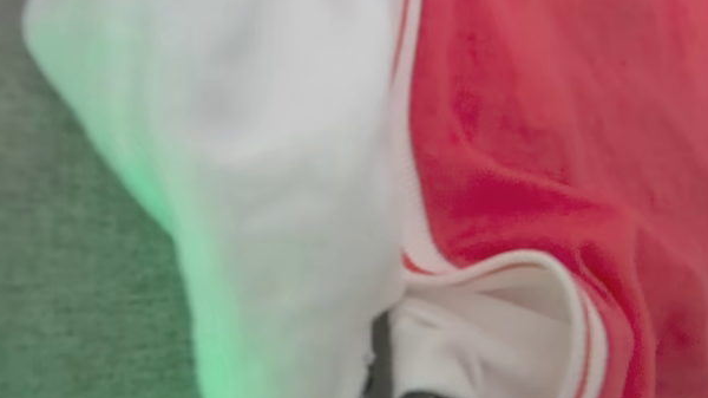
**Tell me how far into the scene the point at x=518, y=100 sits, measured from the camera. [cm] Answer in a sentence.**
The distance between the lens and the point at x=518, y=100 is 13.0 cm.

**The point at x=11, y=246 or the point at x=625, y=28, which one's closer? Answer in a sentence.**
Comparing how far the point at x=625, y=28 and the point at x=11, y=246 are from the camera, the nearer is the point at x=11, y=246.

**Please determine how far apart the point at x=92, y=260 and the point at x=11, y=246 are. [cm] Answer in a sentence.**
The direct distance between the point at x=92, y=260 and the point at x=11, y=246 works out to 1.0 cm.

